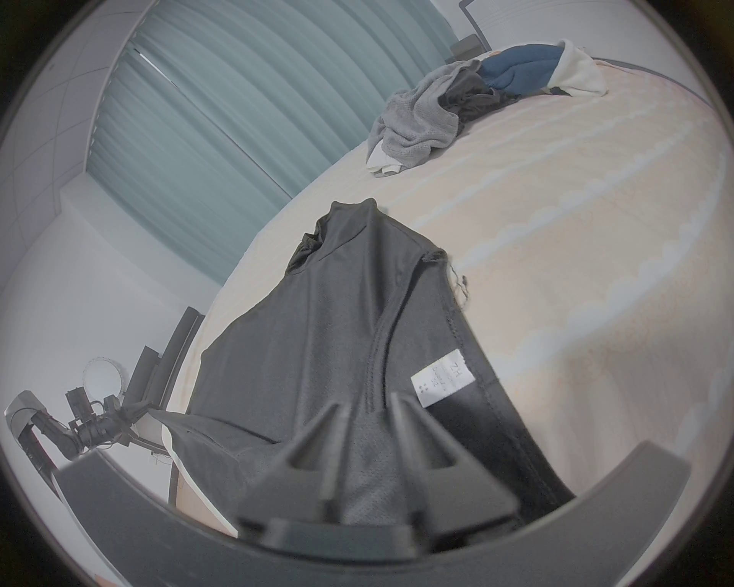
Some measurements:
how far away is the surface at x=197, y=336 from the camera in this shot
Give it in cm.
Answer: 76.8 cm
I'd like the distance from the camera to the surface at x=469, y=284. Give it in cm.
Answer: 12.0 cm
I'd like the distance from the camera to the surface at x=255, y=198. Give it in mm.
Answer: 1442 mm
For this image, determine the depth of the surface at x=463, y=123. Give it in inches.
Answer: 10.5 in
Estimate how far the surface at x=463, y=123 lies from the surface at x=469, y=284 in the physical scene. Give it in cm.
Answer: 35.2 cm
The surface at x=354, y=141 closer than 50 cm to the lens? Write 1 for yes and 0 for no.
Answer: 0
